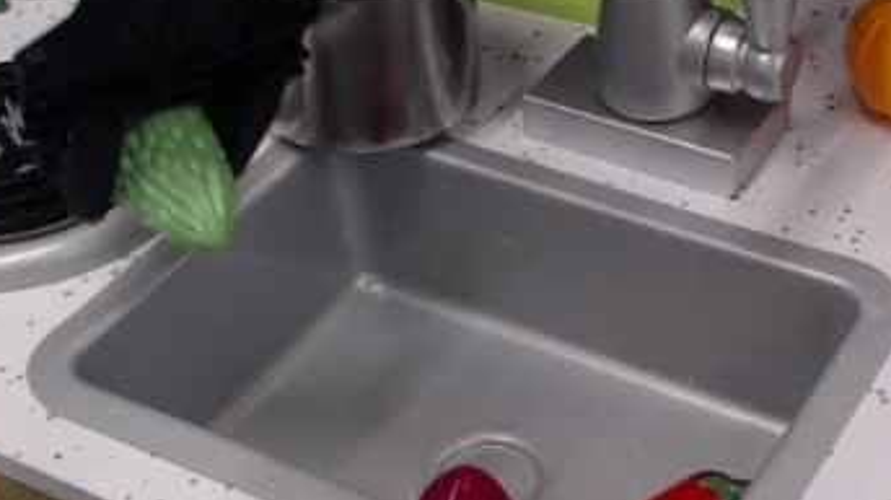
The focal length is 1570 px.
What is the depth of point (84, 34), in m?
0.460
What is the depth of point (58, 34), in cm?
45.6
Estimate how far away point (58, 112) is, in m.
0.464
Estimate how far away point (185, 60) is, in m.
0.470
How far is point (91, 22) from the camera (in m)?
0.464
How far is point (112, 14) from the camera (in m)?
0.469
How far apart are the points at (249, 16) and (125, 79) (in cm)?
4.3
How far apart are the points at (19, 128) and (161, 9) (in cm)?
5.6
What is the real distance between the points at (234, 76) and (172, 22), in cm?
5.2
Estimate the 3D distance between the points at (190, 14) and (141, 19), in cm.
1.6
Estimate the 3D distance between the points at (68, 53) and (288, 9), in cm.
7.5
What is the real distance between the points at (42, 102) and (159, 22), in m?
0.043
